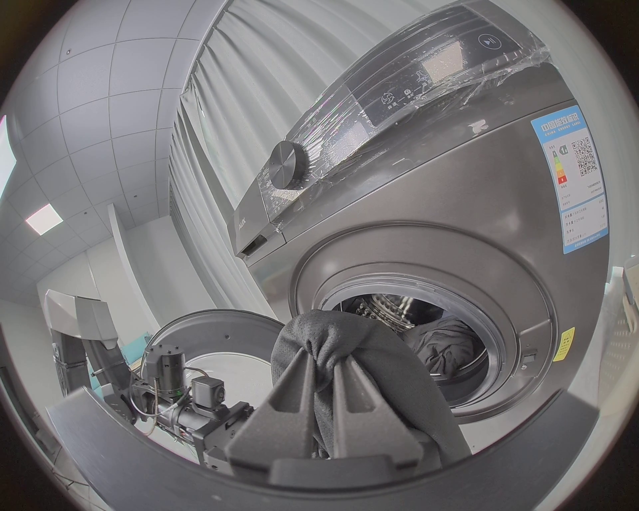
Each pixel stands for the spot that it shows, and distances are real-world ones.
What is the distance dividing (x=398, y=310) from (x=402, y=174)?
0.571 meters

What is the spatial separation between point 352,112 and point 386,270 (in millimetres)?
172

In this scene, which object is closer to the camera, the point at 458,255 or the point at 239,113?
the point at 458,255

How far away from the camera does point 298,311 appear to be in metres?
0.366

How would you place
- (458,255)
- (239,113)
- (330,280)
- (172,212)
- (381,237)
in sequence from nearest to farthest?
(458,255) → (381,237) → (330,280) → (239,113) → (172,212)

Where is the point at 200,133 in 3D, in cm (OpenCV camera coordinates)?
(-112.0, -114.2, 120.3)

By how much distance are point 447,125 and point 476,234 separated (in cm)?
9.2

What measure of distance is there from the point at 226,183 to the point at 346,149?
143.5 centimetres

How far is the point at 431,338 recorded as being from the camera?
309 mm

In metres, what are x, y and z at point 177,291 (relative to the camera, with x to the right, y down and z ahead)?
(-3.035, 0.778, 2.977)

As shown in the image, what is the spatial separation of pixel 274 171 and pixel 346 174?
0.100 m

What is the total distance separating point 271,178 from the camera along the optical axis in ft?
0.698

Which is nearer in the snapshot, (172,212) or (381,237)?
(381,237)

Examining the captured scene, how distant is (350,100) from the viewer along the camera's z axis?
0.127 m

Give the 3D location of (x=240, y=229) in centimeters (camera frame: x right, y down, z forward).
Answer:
(-16.7, -5.5, 34.4)

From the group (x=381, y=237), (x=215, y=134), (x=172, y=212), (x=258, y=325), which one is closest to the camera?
(x=381, y=237)

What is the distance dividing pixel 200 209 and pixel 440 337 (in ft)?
6.981

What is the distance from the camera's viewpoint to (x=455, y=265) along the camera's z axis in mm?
143

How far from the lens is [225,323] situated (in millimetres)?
299

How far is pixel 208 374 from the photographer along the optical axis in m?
0.266

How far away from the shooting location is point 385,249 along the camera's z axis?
18.5 cm

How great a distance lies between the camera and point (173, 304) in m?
2.837

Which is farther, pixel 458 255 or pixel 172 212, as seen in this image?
pixel 172 212
